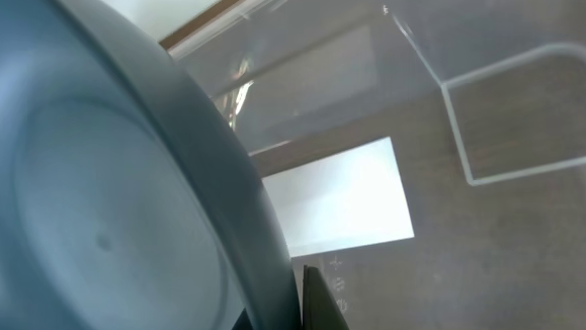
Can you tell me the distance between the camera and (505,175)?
198mm

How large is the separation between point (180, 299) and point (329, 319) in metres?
0.08

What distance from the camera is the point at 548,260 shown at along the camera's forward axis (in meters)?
0.18

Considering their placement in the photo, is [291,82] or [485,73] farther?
[291,82]

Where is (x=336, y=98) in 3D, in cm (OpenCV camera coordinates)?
(3.5, -5.4, 26.7)

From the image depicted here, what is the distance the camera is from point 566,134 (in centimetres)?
18.6

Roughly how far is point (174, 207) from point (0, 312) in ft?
0.42

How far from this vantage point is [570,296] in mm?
175

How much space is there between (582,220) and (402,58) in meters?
0.15

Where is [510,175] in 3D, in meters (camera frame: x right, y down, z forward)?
(0.129, 0.006, 0.197)

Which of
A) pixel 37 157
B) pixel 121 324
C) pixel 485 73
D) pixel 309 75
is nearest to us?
pixel 37 157

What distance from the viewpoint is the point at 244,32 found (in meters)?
0.34

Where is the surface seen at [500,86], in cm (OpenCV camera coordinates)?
(12.9, -4.9, 20.6)

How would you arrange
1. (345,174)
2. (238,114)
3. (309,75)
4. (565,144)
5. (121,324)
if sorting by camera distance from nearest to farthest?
1. (121,324)
2. (565,144)
3. (345,174)
4. (309,75)
5. (238,114)

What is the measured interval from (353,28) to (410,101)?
3.22 inches

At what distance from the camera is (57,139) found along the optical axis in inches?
4.67

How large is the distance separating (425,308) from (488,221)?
6.7 centimetres

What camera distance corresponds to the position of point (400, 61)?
0.801ft

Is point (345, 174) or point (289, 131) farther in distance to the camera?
point (289, 131)

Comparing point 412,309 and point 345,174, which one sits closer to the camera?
point 412,309

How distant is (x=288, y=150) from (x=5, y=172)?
192mm

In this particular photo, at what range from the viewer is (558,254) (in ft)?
0.59

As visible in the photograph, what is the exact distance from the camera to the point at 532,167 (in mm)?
192
